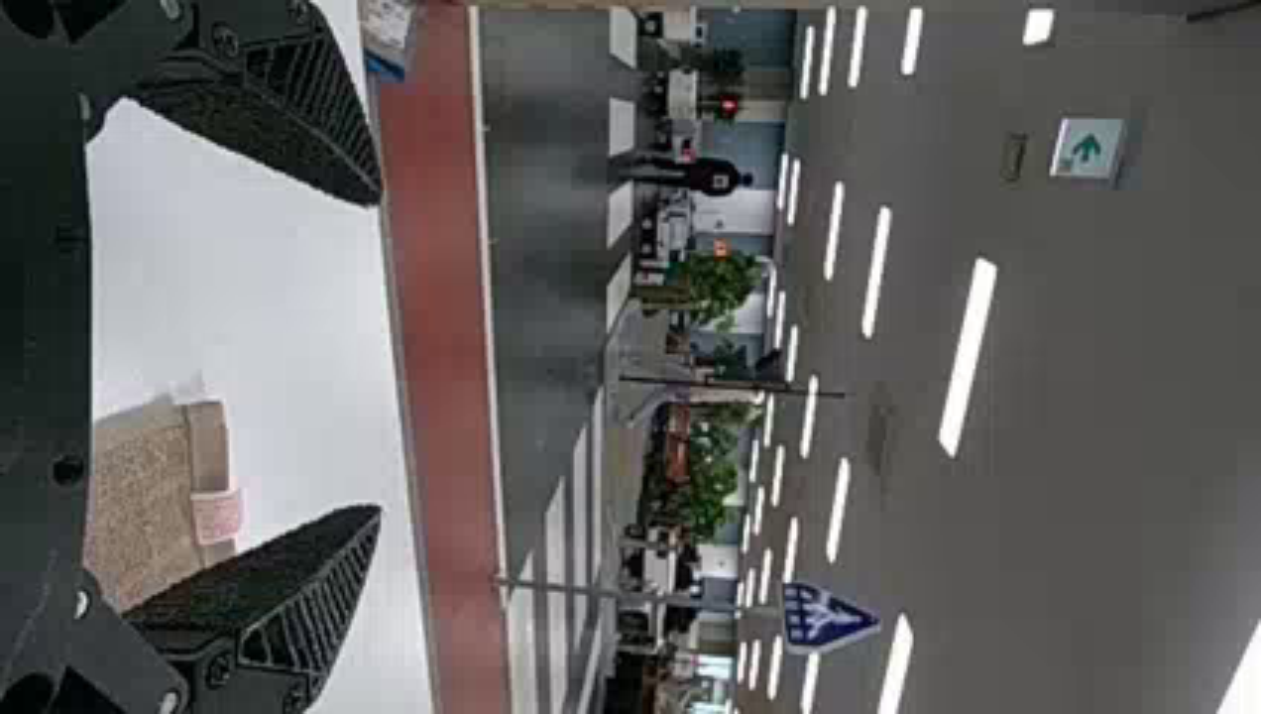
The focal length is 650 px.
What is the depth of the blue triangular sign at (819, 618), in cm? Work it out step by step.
Real span ~ 46.9 cm
Endpoints: (786, 618), (878, 618)
Span in pixels = 878 - 786 = 92 px
Depth = focal length * real span / span in pixels = 650 * 46.9 / 92 = 331.4 cm
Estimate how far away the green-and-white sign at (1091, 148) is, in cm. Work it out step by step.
Real span ~ 23.6 cm
Endpoints: (1056, 144), (1118, 152)
Span in pixels = sqrt((1118 - 1056)**2 + (152 - 144)**2) = 63 px
Depth = focal length * real span / span in pixels = 650 * 23.6 / 63 = 243.5 cm
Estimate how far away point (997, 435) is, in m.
3.557
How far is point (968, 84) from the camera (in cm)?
430.7
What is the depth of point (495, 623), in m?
3.658
